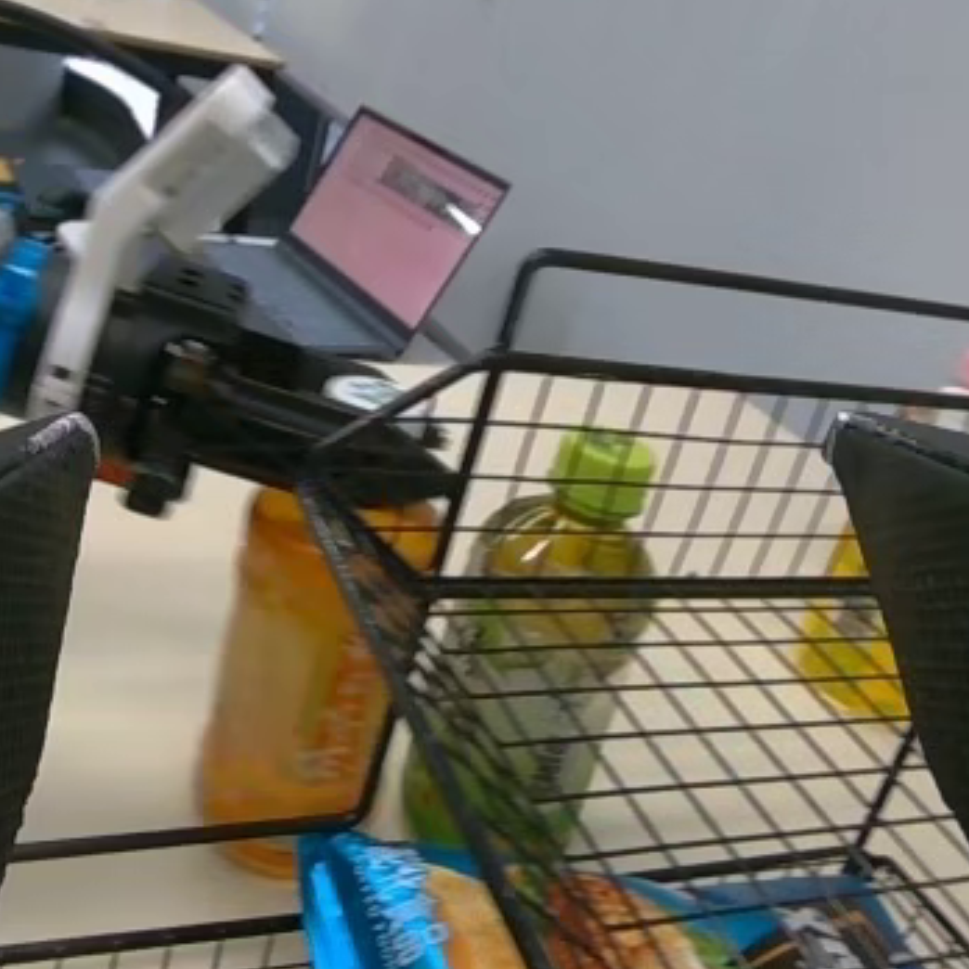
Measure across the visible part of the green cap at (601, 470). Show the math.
True size ~ 2.5 cm
Opposite edges: (590, 517), (610, 436)
Size in pixels = sqrt((610 - 590)**2 + (517 - 436)**2) = 83 px
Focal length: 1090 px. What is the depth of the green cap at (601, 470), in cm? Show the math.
Depth = focal length * true size / size in pixels = 1090 * 2.5 / 83 = 32.8 cm
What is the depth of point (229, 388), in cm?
29.1
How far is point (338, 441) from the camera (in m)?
0.257
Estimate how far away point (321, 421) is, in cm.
29.8
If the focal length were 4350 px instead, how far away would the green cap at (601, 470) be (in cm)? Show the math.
Depth = focal length * true size / size in pixels = 4350 * 2.5 / 83 = 131.0 cm
